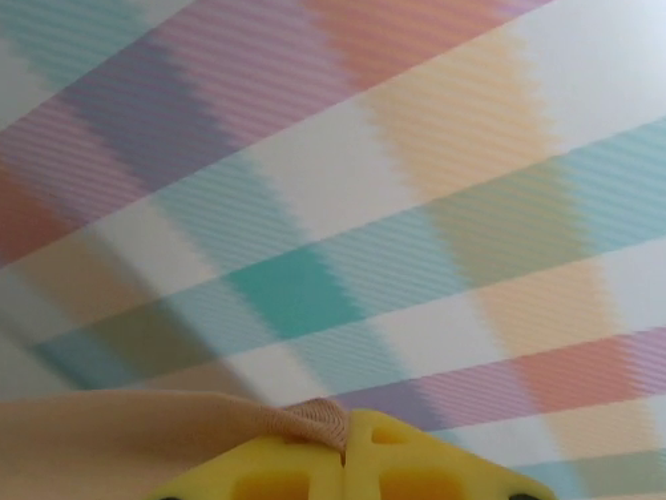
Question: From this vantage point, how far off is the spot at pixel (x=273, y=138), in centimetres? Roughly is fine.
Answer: I'd say 33 centimetres.

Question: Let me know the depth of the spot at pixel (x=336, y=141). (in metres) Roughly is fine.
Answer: 0.33 metres or so.

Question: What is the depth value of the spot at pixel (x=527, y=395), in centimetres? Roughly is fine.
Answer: Depth: 47 centimetres.

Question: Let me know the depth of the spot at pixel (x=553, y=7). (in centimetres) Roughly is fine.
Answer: Its depth is about 26 centimetres.

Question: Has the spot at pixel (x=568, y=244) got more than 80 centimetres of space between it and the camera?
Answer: no

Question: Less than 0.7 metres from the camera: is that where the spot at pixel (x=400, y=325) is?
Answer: yes

